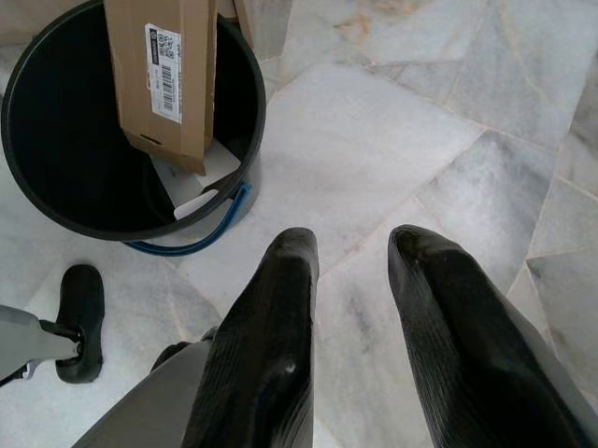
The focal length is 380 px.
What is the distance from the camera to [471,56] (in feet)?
2.379

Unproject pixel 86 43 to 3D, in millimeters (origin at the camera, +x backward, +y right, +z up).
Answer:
(-456, -256, 218)

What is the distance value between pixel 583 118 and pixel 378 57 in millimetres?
400

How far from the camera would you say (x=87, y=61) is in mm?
472

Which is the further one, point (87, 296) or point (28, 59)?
point (87, 296)

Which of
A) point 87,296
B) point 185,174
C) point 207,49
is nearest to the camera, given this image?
point 207,49

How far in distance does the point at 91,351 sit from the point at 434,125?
0.711 metres

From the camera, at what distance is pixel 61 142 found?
483 mm

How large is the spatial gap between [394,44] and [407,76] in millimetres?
70

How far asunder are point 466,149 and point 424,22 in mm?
266

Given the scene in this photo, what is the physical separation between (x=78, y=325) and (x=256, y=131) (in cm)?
44.3

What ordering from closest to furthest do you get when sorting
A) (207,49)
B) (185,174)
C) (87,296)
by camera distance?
(207,49) → (185,174) → (87,296)

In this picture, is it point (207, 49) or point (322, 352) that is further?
point (322, 352)

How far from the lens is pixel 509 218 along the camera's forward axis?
67.9cm

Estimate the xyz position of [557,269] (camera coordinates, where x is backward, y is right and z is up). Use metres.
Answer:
(-0.665, 0.456, -0.080)

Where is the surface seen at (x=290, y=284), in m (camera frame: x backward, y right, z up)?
(-0.066, -0.001, -0.011)

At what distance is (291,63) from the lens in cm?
72.3

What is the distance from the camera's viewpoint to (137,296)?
65.1cm

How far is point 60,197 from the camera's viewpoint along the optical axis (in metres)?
0.441

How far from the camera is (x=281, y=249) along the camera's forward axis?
77mm

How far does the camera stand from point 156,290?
651 millimetres

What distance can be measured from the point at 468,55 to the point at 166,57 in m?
0.586

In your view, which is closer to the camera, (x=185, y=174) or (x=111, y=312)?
(x=185, y=174)
